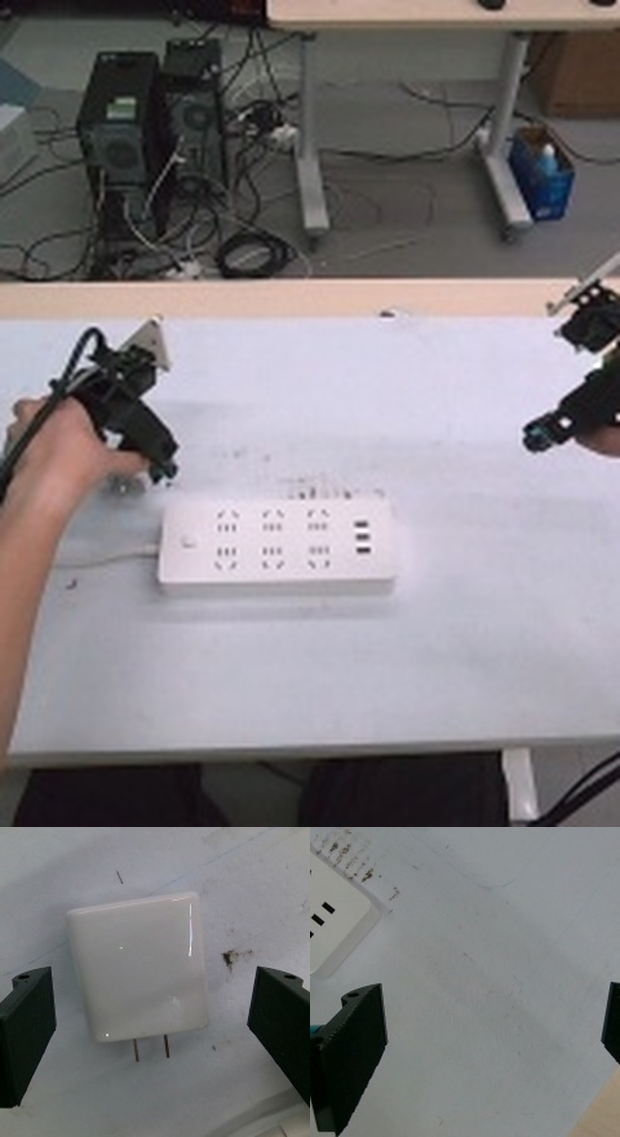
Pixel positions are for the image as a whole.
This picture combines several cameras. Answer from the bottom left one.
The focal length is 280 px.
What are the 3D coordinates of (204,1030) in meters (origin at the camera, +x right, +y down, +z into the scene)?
(0.023, 0.022, 0.133)

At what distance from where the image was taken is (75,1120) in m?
0.138

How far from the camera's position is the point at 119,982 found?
10.5 centimetres

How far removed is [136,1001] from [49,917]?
52 mm

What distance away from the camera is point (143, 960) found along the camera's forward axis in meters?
0.105

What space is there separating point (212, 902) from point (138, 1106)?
10.2 cm

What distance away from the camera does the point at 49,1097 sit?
0.134 m

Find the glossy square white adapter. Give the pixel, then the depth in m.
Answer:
(136, 964), 0.105 m

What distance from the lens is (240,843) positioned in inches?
4.58

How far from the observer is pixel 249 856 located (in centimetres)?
11.8

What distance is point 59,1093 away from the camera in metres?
0.134

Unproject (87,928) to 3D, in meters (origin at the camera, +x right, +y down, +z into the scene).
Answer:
(-0.025, -0.020, 0.101)

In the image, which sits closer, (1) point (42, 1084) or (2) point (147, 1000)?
(2) point (147, 1000)

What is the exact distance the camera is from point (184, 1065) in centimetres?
13.6

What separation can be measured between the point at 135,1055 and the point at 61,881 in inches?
3.21

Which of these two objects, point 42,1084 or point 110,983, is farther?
point 42,1084

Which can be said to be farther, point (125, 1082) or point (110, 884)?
point (125, 1082)

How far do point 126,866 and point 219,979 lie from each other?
6.2cm
